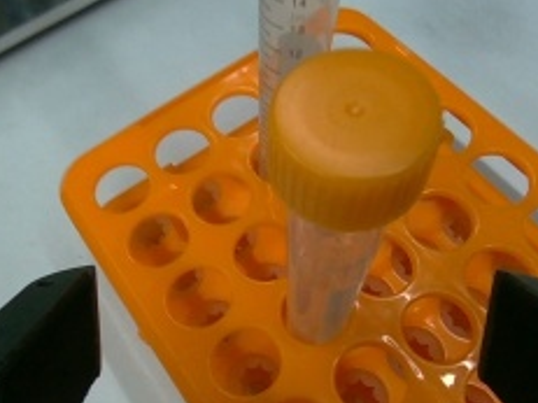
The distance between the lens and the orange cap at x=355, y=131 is 5.7 cm.
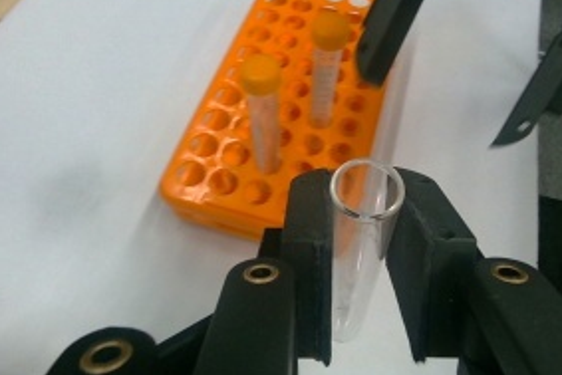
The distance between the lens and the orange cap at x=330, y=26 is 23.2 cm.
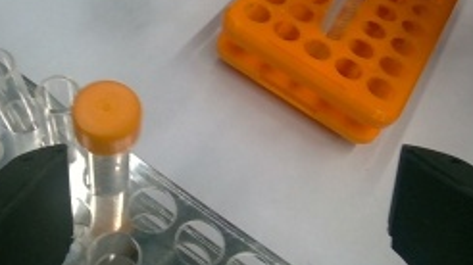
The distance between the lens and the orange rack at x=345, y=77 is 26.8 cm.
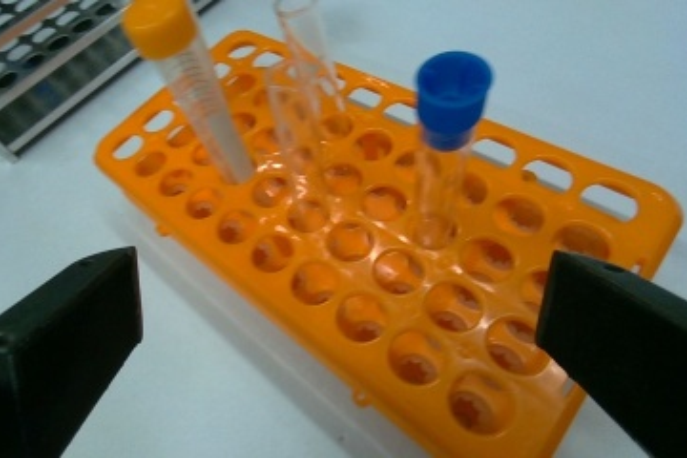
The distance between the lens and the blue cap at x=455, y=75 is 9.4 cm.
